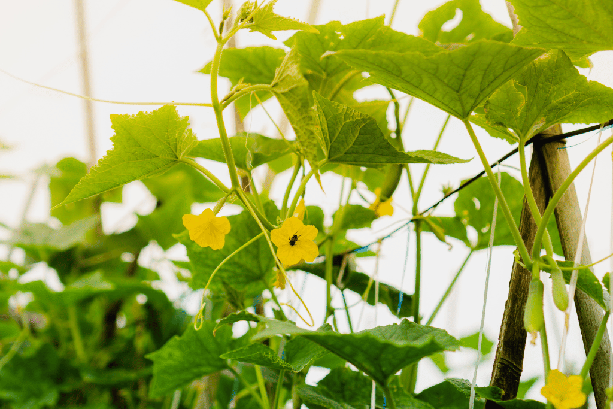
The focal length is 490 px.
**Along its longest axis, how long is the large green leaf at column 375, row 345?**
approximately 165 mm

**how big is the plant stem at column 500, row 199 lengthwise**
approximately 138 mm

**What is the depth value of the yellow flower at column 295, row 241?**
approximately 473 mm

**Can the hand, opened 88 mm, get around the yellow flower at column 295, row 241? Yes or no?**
yes

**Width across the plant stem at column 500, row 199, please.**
approximately 5 mm

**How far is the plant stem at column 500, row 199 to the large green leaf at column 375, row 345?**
approximately 166 mm

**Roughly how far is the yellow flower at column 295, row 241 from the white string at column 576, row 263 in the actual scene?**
approximately 245 mm

